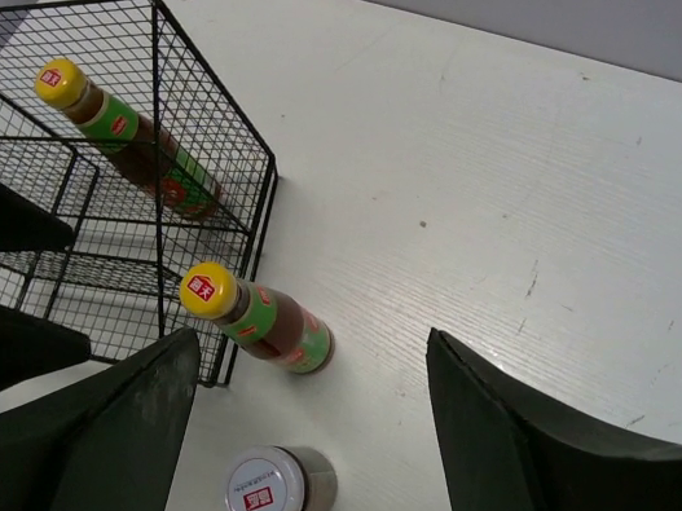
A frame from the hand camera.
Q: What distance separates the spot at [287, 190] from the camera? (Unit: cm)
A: Roughly 53 centimetres.
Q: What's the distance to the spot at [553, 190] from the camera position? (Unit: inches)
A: Roughly 18 inches.
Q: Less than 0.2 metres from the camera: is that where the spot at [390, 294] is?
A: No.
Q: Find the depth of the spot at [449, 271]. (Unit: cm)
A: Roughly 45 centimetres.
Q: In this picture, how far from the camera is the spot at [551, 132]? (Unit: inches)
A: Roughly 19 inches.
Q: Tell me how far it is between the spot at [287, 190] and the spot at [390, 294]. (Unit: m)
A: Roughly 0.16 metres.
